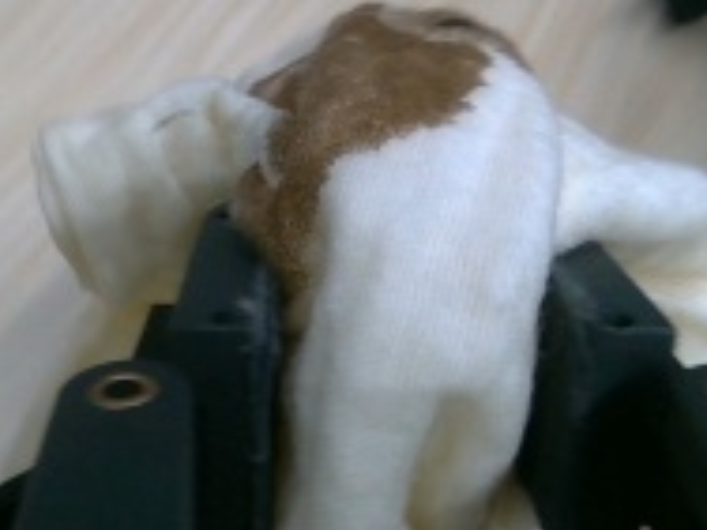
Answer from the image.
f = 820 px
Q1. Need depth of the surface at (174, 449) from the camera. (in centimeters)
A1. around 6 centimeters

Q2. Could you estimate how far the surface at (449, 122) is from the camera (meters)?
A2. around 0.08 meters

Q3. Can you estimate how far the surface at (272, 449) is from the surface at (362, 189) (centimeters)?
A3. around 3 centimeters

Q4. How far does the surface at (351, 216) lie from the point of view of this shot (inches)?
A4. around 3 inches

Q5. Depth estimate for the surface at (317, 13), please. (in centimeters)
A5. around 24 centimeters

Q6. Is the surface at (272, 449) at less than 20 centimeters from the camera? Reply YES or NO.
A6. YES

